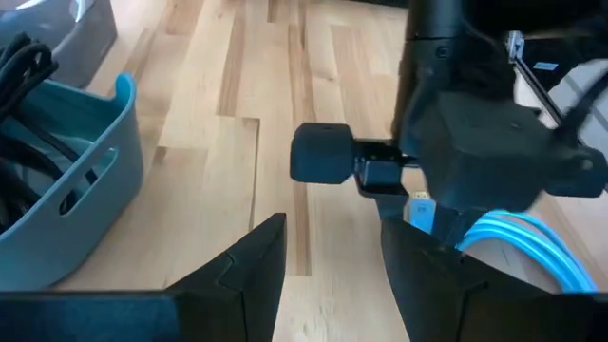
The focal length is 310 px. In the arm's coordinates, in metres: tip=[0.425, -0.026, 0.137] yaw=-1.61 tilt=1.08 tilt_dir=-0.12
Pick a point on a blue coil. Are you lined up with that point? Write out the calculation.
Blue coil: pixel (518, 249)
Going straight down, the gripper lands at: (293, 330)
Offset right in the picture ~ 0.199 m
Offset up in the picture ~ 0.072 m
Picture right, in the arm's axes = (cos(yaw), sin(yaw)) = (cos(-1.61), sin(-1.61)) = (-0.039, -0.999)
Picture up, in the arm's axes = (-sin(yaw), cos(yaw)) = (0.999, -0.039)
Move = offset right * picture right + offset up * picture up = 0.199 * (-0.039, -0.999) + 0.072 * (0.999, -0.039) = (0.064, -0.202) m
Goal = tip + move = (0.425, -0.026) + (0.064, -0.202) = (0.489, -0.228) m
Distance to move = sqrt(0.064**2 + (-0.202)**2) = 0.212 m
Lined up (within 0.02 m)? 0.212 >= 0.02, so no
